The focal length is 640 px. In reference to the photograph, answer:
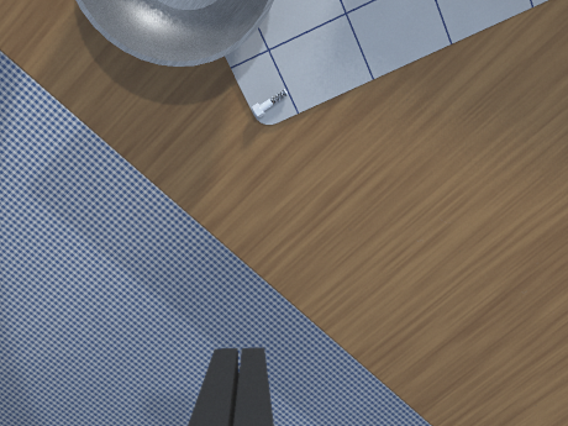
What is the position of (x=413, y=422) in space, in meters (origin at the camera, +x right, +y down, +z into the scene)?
(0.301, 0.489, 1.484)

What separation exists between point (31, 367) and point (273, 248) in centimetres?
116.7

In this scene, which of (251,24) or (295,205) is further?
(295,205)

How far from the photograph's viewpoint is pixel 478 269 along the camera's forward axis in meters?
0.469

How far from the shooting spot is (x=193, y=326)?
139.4 centimetres

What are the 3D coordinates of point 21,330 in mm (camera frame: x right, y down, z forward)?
(-570, 255, 1405)

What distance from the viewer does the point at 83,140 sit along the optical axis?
123.9 cm

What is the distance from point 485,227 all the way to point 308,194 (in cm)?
13.1

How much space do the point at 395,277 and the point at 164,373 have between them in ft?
3.533

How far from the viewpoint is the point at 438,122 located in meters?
0.428

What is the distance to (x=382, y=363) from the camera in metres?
0.502

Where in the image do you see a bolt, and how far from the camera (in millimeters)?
(268, 103), 416 millimeters

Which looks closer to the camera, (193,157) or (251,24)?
(251,24)

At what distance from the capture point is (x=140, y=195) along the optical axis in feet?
4.200

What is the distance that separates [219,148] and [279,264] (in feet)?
0.319

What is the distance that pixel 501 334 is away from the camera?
490 mm

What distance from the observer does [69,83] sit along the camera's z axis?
42.3cm
